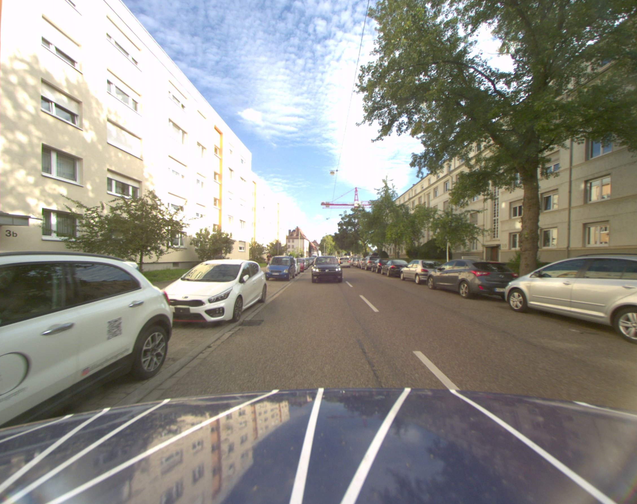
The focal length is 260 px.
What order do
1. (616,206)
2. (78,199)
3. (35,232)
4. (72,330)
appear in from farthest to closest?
1. (616,206)
2. (78,199)
3. (35,232)
4. (72,330)

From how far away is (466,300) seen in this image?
29.5 ft

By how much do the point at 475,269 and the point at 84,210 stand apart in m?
16.1

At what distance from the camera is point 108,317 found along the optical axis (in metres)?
2.72

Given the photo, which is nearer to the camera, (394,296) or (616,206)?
(394,296)

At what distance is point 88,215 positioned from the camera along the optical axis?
13.2 meters

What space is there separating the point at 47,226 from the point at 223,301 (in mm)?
12176

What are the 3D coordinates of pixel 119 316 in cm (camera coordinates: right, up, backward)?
(-221, -72, -286)

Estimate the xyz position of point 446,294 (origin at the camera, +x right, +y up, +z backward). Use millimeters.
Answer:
(5480, -1813, -10779)

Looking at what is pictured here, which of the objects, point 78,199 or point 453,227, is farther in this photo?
point 453,227

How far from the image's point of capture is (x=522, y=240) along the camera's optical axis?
12849 mm

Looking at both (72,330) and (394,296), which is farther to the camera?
(394,296)

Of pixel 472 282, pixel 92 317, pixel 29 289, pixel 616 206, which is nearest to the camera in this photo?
pixel 29 289

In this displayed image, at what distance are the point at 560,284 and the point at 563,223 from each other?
1945 cm

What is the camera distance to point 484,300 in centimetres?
948

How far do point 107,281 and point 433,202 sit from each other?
46.2 m

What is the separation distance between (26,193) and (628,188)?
31.1 meters

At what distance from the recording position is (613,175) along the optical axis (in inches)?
638

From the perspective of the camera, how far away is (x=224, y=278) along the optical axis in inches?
334

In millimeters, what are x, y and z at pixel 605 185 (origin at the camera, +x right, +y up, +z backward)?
(21136, 4870, -18713)

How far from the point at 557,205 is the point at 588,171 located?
18.9 ft

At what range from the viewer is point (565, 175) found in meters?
19.4

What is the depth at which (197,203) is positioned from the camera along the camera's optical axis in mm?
23295
